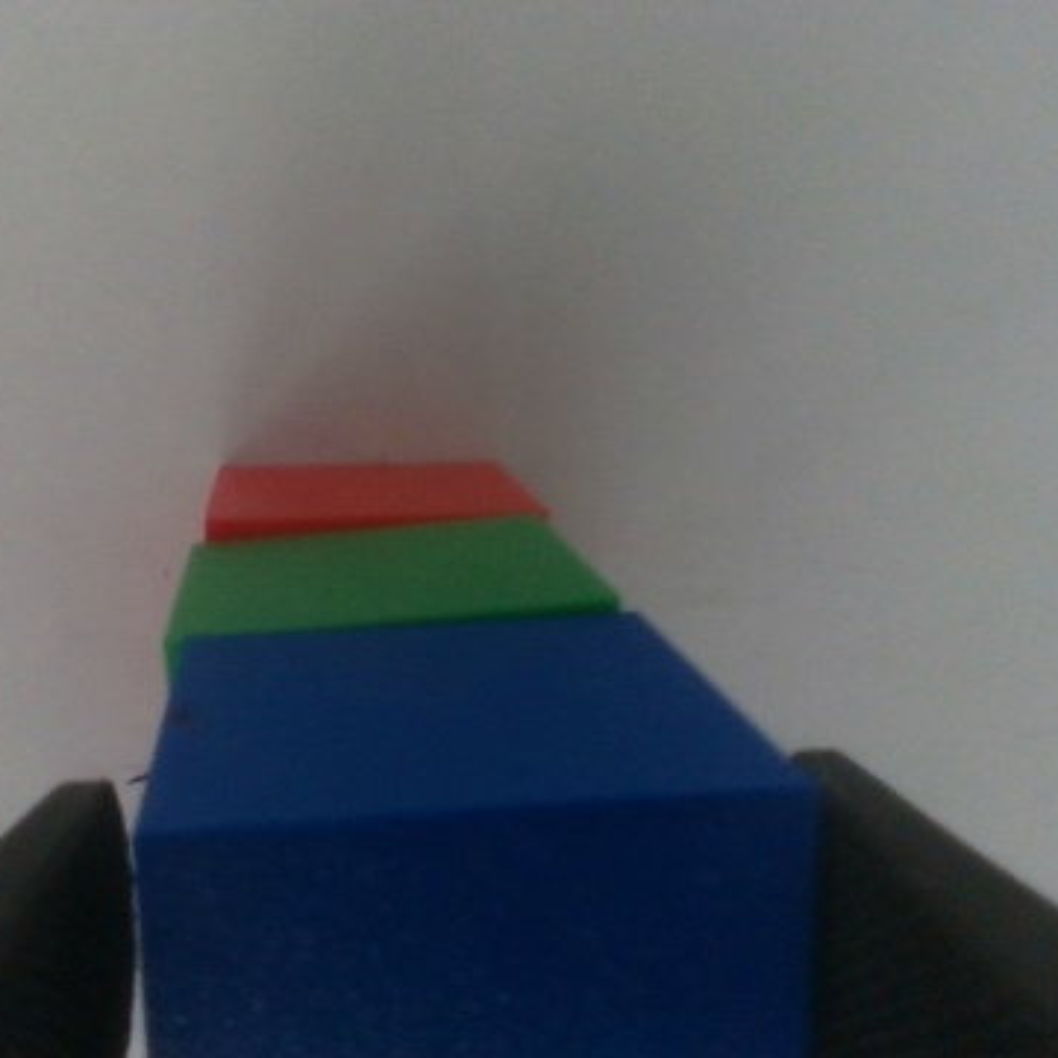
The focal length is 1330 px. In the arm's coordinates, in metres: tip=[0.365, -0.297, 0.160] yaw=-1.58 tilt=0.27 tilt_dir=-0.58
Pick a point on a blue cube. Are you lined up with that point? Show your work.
Blue cube: pixel (471, 865)
Spot straight below the gripper: (482, 855)
Error right in the image ≈ -0.002 m
Error up in the image ≈ 0.001 m
Image right, in the arm's axes = (cos(yaw), sin(yaw)) = (cos(-1.58), sin(-1.58)) = (-0.009, -1.000)
Image up, in the arm's axes = (-sin(yaw), cos(yaw)) = (1.000, -0.009)
Move = error right * image right + error up * image up = -0.002 * (-0.009, -1.000) + 0.001 * (1.000, -0.009) = (0.001, 0.002) m
Target = tip + move = (0.365, -0.297) + (0.001, 0.002) = (0.366, -0.295) m
Length of the move = sqrt(0.001^2 + 0.002^2) = 0.002 m
Lined up (within 0.02 m)? 0.002 < 0.02, so yes
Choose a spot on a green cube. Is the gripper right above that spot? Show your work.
Green cube: pixel (365, 583)
Spot straight below the gripper: (482, 855)
Error right in the image ≈ -0.003 m
Error up in the image ≈ 0.012 m
Image right, in the arm's axes = (cos(yaw), sin(yaw)) = (cos(-1.58), sin(-1.58)) = (-0.009, -1.000)
Image up, in the arm's axes = (-sin(yaw), cos(yaw)) = (1.000, -0.009)
Move = error right * image right + error up * image up = -0.003 * (-0.009, -1.000) + 0.012 * (1.000, -0.009) = (0.012, 0.003) m
Target = tip + move = (0.365, -0.297) + (0.012, 0.003) = (0.377, -0.294) m
Length of the move = sqrt(0.012^2 + 0.003^2) = 0.012 m
Lined up (within 0.02 m)? 0.012 < 0.02, so yes
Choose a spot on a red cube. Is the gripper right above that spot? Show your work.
Red cube: pixel (365, 492)
Spot straight below the gripper: (482, 855)
Error right in the image ≈ 0.001 m
Error up in the image ≈ 0.020 m
Image right, in the arm's axes = (cos(yaw), sin(yaw)) = (cos(-1.58), sin(-1.58)) = (-0.009, -1.000)
Image up, in the arm's axes = (-sin(yaw), cos(yaw)) = (1.000, -0.009)
Move = error right * image right + error up * image up = 0.001 * (-0.009, -1.000) + 0.020 * (1.000, -0.009) = (0.020, -0.001) m
Target = tip + move = (0.365, -0.297) + (0.020, -0.001) = (0.385, -0.298) m
Length of the move = sqrt(0.020^2 + (-0.001)^2) = 0.02002 m
Lined up (within 0.02 m)? 0.02002 >= 0.02, so no
